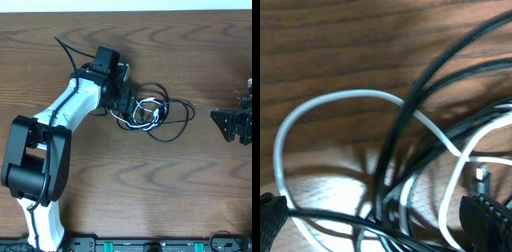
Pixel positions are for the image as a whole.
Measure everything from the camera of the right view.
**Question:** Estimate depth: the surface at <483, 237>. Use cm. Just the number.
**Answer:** 8.8

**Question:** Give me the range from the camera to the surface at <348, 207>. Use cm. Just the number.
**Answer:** 12.3

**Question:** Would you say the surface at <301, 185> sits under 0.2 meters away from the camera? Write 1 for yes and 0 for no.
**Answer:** 1

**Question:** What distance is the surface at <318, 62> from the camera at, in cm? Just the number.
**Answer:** 10.7

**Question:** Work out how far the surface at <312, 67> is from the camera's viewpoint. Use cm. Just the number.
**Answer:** 10.7

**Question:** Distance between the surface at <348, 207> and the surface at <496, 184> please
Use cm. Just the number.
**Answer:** 9.3

